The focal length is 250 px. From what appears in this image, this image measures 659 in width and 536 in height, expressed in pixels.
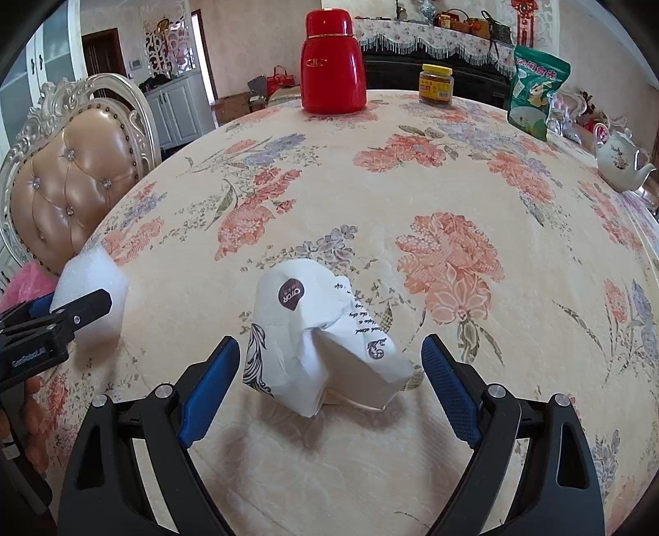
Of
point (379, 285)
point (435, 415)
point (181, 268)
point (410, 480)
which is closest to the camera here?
point (410, 480)

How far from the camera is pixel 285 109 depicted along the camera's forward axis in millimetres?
495

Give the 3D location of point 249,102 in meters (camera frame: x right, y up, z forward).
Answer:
(-1.199, 2.485, 2.983)

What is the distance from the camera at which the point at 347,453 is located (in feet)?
0.339

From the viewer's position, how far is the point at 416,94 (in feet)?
1.916

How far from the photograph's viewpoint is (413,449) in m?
0.101

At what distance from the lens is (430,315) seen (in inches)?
5.97

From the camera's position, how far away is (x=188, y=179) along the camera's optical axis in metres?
0.304

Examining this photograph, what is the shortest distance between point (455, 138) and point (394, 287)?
13.18 inches

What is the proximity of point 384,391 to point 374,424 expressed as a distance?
29mm

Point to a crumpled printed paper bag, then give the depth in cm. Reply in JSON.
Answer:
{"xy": [317, 342], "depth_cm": 9.5}

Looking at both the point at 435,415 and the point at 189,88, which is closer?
the point at 435,415

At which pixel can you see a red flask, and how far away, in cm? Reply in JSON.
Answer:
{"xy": [333, 66], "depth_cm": 36.0}

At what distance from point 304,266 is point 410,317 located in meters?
0.079

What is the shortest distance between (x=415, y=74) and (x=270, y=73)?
2413 millimetres

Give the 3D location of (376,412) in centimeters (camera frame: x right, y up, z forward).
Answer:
(2.4, -7.3, 11.7)

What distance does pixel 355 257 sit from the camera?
0.613 feet

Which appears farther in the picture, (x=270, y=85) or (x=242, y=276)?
(x=270, y=85)

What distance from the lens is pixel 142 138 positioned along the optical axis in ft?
1.215
